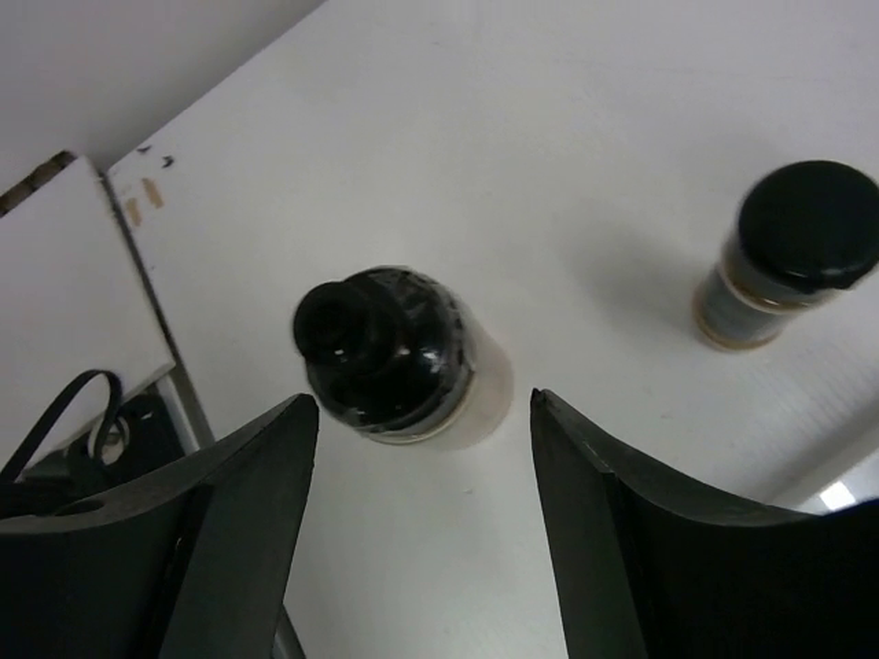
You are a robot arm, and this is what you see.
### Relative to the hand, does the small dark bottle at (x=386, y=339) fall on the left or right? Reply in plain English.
From what I can see, left.

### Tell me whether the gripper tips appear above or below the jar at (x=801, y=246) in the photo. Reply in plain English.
The gripper tips appear below the jar at (x=801, y=246) in the photo.

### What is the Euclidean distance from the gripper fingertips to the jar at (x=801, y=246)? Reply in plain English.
119 mm from the fingertips.

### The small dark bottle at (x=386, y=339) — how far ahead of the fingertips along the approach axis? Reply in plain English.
About 18 mm along the axis.

